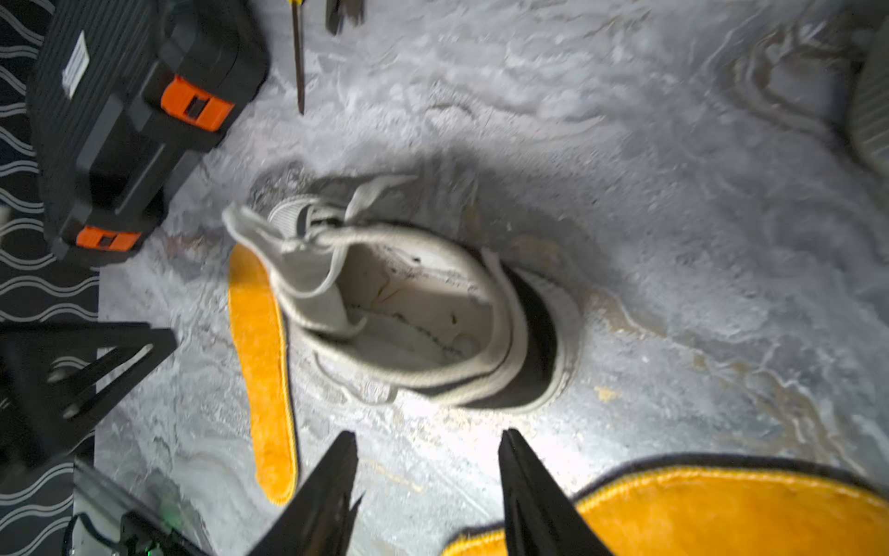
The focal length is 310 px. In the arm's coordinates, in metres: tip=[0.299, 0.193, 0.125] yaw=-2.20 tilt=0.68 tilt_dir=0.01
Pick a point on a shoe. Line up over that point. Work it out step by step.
Shoe: pixel (409, 311)
Going straight down, the gripper lands at: (477, 403)
Gap right in the image: about -0.068 m
Gap up in the image: about 0.034 m
Image right, in the arm's axes = (cos(yaw), sin(yaw)) = (cos(-2.20), sin(-2.20)) = (-0.589, -0.808)
Image up, in the arm's axes = (-sin(yaw), cos(yaw)) = (0.808, -0.589)
Move = gap right * image right + gap up * image up = -0.068 * (-0.589, -0.808) + 0.034 * (0.808, -0.589) = (0.068, 0.035) m
Goal = tip + move = (0.299, 0.193) + (0.068, 0.035) = (0.367, 0.228) m
Length of the move = sqrt(0.068^2 + 0.035^2) = 0.076 m
Already lined up (within 0.02 m)? 0.076 >= 0.02, so no
